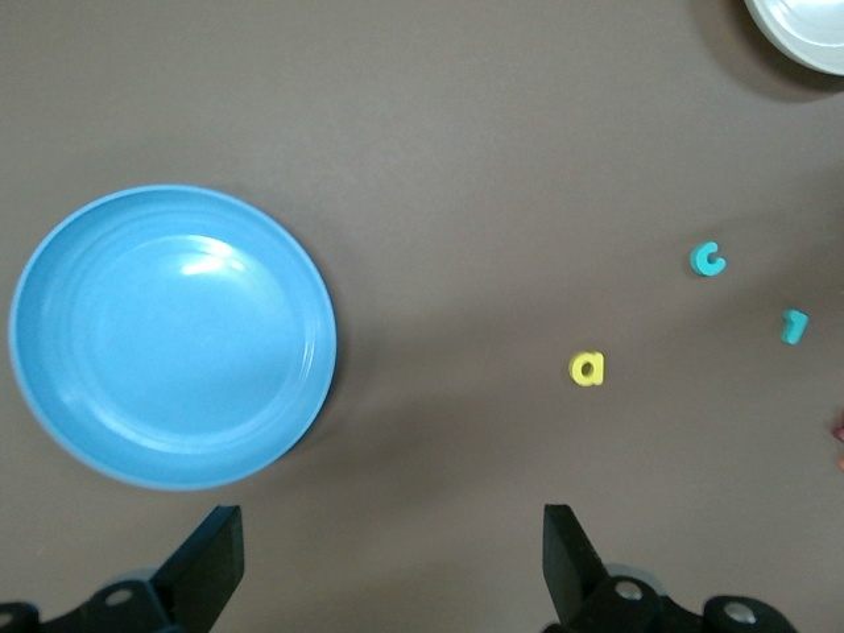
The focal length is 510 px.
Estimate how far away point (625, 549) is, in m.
0.42
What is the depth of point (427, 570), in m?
0.39
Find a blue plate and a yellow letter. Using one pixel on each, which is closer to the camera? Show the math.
Blue plate: at (174, 332), depth ≈ 34.3 cm
Yellow letter: at (587, 363), depth ≈ 39.0 cm
Depths: 34.3 < 39.0
Closer to the camera: blue plate
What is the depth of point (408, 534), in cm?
38.8
